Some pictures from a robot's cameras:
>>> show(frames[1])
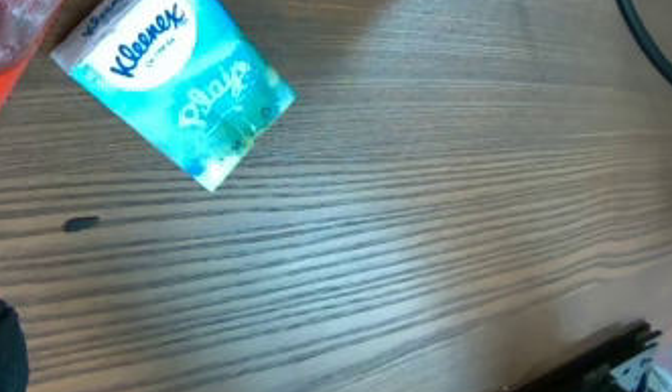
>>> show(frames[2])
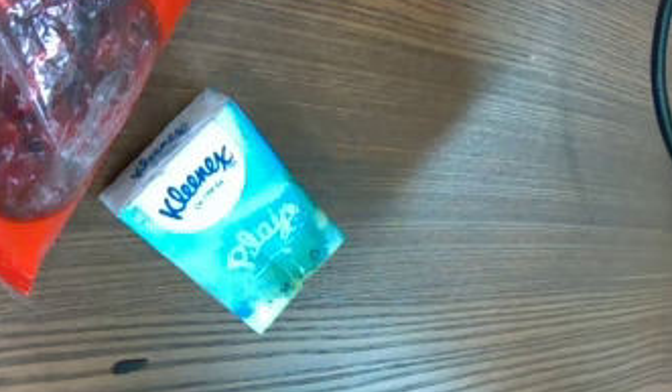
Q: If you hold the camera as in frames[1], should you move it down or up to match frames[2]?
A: up
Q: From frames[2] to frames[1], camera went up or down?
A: down
